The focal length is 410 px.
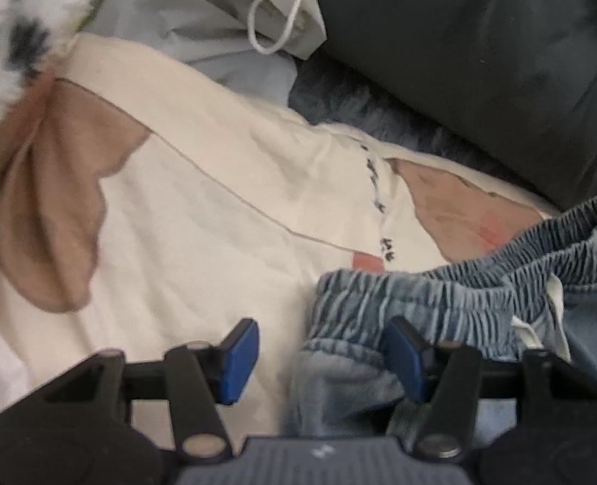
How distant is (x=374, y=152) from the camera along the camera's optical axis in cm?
26.1

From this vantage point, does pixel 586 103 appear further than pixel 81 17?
Yes

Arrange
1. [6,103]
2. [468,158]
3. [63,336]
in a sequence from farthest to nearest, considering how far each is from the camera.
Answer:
[468,158] → [63,336] → [6,103]

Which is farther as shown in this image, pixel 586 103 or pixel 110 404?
pixel 586 103

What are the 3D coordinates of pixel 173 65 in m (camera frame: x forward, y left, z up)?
(0.170, 0.060, 0.083)

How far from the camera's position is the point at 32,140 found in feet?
0.451

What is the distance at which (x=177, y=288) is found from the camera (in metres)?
0.161

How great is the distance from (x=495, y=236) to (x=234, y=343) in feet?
0.871

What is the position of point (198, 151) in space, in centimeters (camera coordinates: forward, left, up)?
(17.6, 4.6, 4.1)

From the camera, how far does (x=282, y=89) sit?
252 millimetres

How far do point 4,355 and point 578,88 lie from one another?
0.390 m

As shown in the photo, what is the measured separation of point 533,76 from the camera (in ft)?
0.773

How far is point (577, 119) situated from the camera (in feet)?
0.860

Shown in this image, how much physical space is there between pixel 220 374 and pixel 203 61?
0.585 feet

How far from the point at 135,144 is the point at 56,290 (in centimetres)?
6.9

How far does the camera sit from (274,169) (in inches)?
8.08

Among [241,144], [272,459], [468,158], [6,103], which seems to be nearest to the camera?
[272,459]

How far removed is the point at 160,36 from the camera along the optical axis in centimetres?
18.5

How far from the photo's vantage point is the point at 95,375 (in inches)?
3.36

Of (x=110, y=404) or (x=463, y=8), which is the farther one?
(x=463, y=8)

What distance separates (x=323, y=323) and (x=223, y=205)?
7.0cm

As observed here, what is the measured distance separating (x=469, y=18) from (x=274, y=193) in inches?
6.63

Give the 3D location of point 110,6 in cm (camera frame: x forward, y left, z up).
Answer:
(16.2, 9.9, 11.8)
